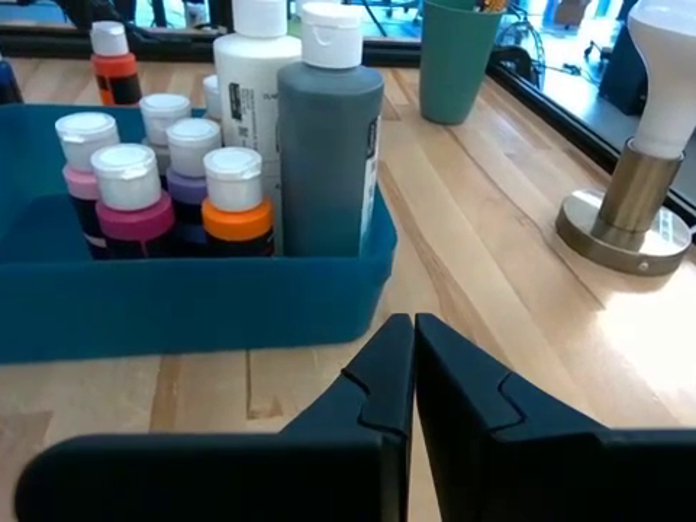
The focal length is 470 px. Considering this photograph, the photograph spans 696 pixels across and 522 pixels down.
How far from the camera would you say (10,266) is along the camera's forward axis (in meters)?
0.206

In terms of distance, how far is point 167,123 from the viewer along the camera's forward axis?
269mm

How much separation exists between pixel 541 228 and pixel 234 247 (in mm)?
262

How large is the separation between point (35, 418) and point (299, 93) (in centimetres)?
19.2

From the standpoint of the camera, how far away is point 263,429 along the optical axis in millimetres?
227

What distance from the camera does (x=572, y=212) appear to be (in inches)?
14.51

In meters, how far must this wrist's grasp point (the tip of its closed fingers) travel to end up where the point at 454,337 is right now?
0.019

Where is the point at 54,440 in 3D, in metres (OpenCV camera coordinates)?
(-0.131, 0.080, 0.218)

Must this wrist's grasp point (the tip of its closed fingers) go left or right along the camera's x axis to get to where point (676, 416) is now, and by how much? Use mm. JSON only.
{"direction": "right", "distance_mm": 158}

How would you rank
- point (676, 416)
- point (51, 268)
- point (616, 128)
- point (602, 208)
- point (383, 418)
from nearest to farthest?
point (383, 418) → point (51, 268) → point (676, 416) → point (602, 208) → point (616, 128)

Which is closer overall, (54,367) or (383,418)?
(383,418)

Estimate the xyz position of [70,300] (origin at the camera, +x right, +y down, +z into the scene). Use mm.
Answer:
(-125, 18, 221)

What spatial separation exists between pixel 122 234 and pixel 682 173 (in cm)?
324.3

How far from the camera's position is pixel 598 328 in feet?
0.951

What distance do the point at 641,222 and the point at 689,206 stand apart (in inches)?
3.78

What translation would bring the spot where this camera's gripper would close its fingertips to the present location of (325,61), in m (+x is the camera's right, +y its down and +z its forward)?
(-0.027, -0.105, 0.098)

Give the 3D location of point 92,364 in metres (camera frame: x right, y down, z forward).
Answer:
(-0.132, 0.054, 0.251)

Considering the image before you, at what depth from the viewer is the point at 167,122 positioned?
26.9 cm

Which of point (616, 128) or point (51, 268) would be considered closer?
point (51, 268)

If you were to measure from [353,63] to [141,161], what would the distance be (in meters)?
0.105

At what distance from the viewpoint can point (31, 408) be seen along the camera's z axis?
0.230m

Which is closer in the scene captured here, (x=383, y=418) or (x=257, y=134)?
(x=383, y=418)

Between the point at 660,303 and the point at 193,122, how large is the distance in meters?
0.320

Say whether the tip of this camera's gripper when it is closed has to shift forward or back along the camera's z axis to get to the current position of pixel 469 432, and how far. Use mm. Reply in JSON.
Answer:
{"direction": "back", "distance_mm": 43}

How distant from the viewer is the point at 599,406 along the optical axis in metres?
0.243

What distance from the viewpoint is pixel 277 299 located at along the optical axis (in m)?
0.235

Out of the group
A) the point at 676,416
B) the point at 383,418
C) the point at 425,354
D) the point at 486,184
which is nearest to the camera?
the point at 383,418
